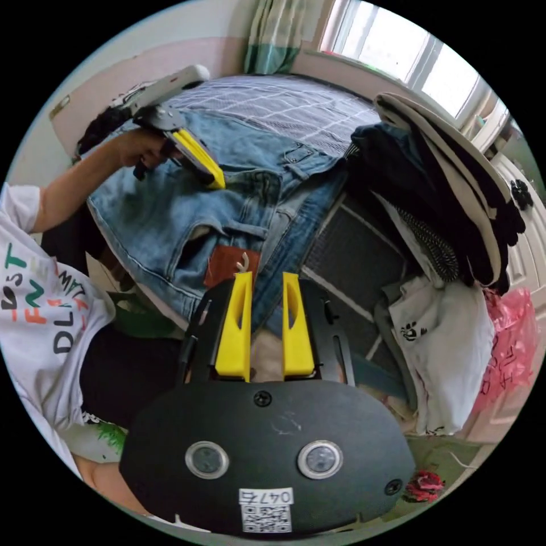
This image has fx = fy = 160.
How much farther the point at x=347, y=281 is than the point at x=177, y=213 from the camera: 0.05 metres.
How much farther the point at x=301, y=151 is than the point at x=389, y=332 from the camera: 0.10 metres.
The point at x=263, y=322 has a depth from the camera of 0.21 metres.
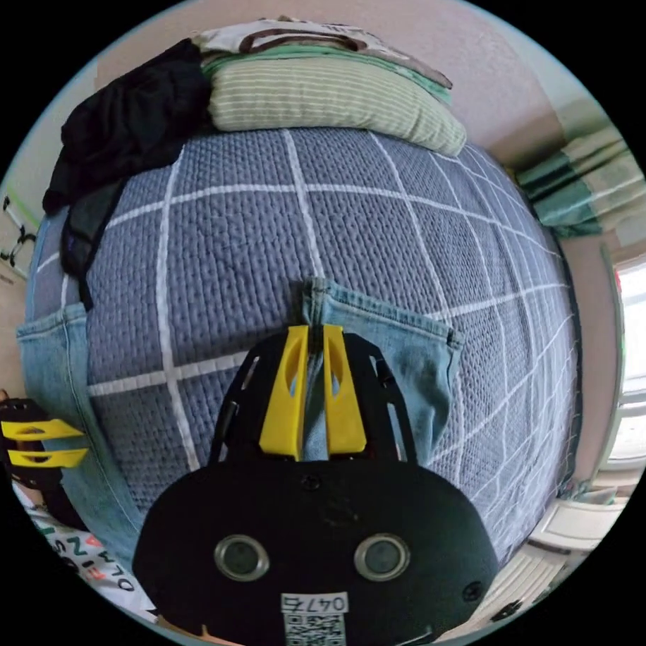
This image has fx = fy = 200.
How much farther the point at x=390, y=284 is than the point at x=214, y=308 from the camera: 0.06 metres.
How much farther the point at x=453, y=439 is than the point at x=191, y=364 from the camera: 0.07 metres.
The point at x=476, y=352 has a depth from the camera of 0.25 metres.
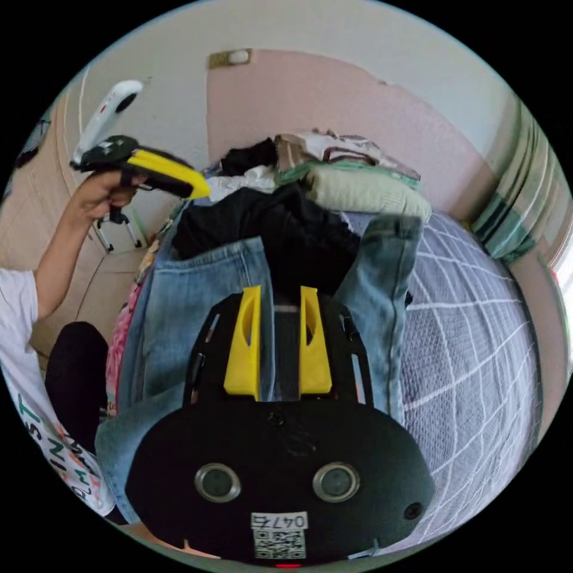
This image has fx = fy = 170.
How much farther the point at x=281, y=159 is than the point at x=285, y=373 from the camera: 0.23 metres.
The point at x=419, y=324 has a depth from the camera of 0.28 metres.
